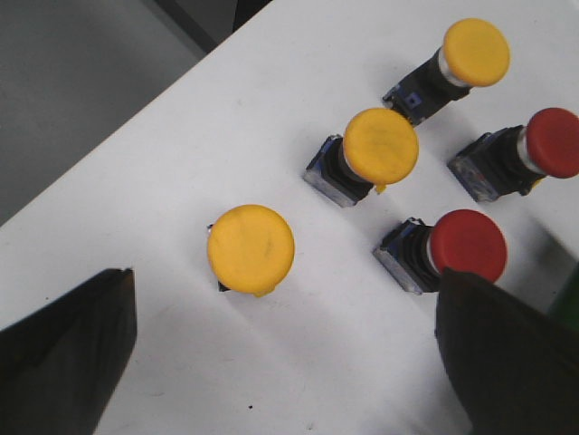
- farther target (the spot at (488, 349), the spot at (307, 181)): The spot at (307, 181)
- farther of the spot at (364, 243) and the spot at (521, 105): The spot at (521, 105)
- viewer distance to the spot at (338, 93): 0.291 m
- extra depth of the spot at (564, 265) over the spot at (449, 294): 0.202 m
- distance between the spot at (488, 349) and the spot at (307, 181): 0.197 m
- spatial distance the spot at (338, 93) to the spot at (521, 105): 0.135 m
- the spot at (564, 265) ↔ the spot at (364, 243) distance: 0.143 m
